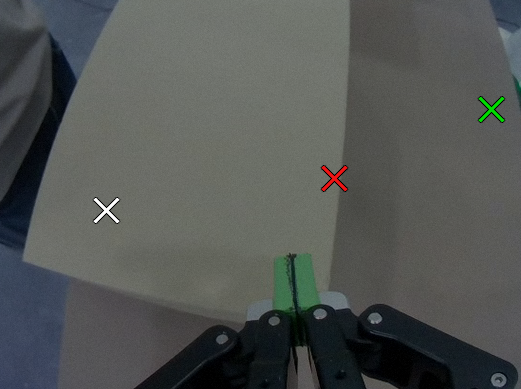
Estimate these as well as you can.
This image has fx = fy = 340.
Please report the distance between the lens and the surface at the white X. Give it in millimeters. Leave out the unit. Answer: 212
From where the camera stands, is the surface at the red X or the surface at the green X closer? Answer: surface at the red X
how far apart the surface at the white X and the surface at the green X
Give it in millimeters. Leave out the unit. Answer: 526
